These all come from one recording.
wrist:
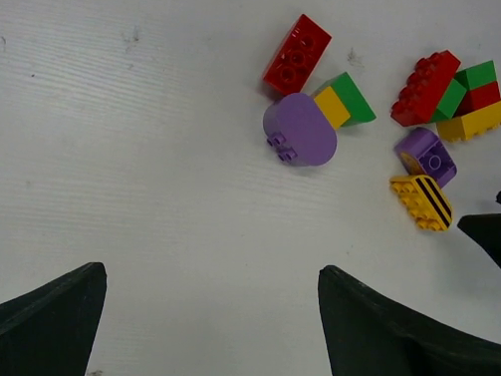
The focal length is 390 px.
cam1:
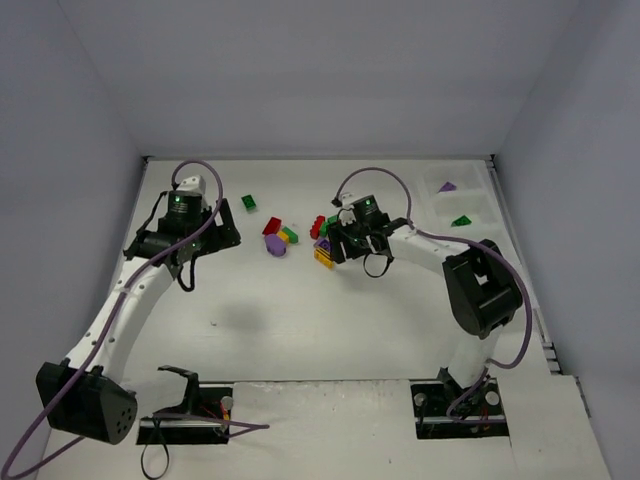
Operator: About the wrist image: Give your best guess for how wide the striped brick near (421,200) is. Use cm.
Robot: 3.6
